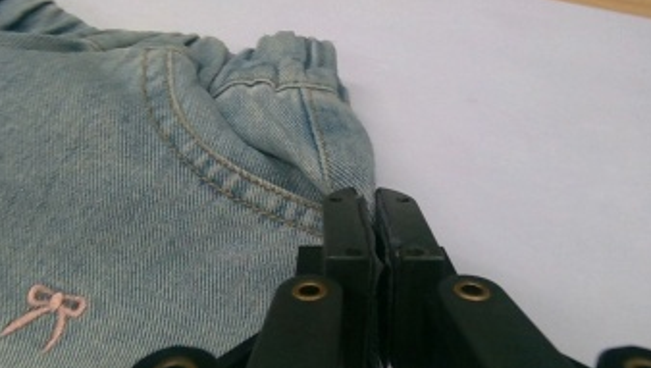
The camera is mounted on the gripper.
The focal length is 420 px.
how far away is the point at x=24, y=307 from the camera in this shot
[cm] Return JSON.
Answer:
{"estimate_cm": 11.0}
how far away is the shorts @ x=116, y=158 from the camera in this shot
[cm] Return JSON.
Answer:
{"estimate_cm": 15.2}
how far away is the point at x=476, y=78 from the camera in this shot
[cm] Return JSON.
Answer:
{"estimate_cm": 21.6}
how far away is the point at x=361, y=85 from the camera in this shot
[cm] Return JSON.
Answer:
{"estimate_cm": 21.0}
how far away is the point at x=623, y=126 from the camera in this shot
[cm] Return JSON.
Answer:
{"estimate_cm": 19.6}
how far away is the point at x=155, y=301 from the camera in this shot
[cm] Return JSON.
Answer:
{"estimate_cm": 11.2}
